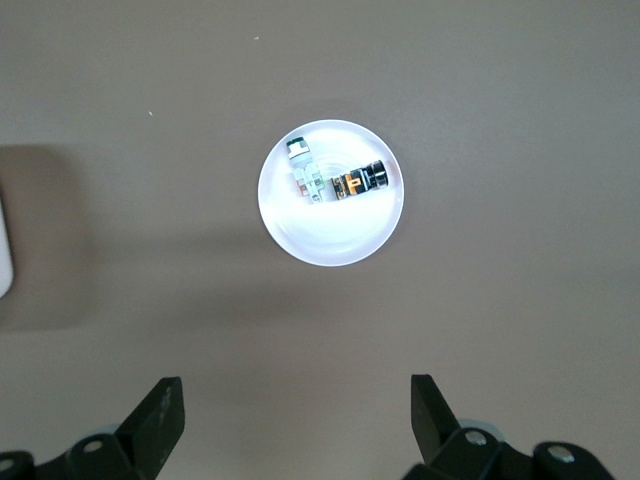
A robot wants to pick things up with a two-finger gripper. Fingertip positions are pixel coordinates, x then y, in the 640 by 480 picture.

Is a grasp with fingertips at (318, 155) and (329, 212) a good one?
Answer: No

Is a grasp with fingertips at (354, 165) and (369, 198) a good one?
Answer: Yes

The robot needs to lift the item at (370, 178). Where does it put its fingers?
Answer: [[352, 162], [366, 199]]

